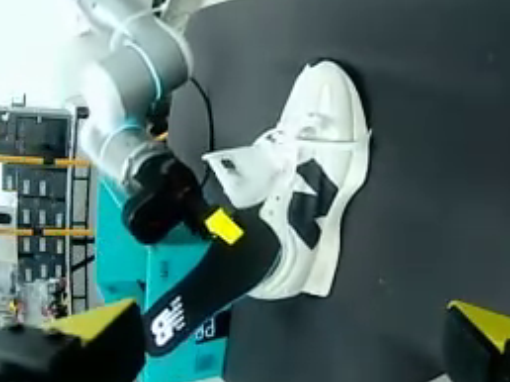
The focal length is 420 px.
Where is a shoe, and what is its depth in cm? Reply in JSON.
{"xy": [303, 167], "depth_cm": 44.7}
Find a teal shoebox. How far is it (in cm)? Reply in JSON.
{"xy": [131, 270], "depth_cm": 97.1}
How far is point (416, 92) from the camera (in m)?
0.414
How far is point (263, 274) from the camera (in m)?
0.437
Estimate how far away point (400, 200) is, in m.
0.424
